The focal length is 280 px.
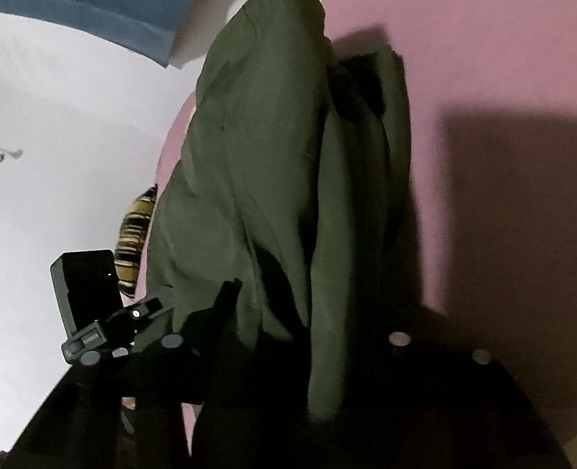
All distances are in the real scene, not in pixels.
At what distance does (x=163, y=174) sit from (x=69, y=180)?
64.8 cm

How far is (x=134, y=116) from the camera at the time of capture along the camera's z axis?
1.10 meters

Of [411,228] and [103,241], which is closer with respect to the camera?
[411,228]

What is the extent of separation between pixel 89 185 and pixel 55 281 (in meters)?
1.15

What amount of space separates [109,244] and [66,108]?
0.75 metres

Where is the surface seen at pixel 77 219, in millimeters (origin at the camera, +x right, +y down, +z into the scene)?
(-951, -50, 1021)

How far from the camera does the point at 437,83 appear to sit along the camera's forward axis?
0.11 metres

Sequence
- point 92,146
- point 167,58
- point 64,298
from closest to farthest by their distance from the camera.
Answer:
point 64,298 → point 167,58 → point 92,146

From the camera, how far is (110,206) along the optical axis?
1.12m

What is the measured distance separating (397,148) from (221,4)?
0.75 metres

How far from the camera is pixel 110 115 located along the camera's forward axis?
3.582ft

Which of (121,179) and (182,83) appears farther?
(121,179)

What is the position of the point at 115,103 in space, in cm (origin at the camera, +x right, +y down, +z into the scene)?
(-78.7, -57.7, 100.8)

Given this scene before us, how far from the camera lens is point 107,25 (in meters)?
0.51

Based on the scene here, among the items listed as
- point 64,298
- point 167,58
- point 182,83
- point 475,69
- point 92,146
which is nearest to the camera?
point 475,69

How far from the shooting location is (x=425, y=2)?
0.11m

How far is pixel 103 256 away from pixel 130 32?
2.270 ft

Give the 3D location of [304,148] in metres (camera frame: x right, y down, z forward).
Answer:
(0.006, -0.033, 0.105)

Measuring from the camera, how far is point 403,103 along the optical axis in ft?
0.43

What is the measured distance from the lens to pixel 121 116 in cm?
109.8

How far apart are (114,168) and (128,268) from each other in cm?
61.3

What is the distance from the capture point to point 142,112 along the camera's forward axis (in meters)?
1.07

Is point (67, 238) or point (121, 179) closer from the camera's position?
point (67, 238)
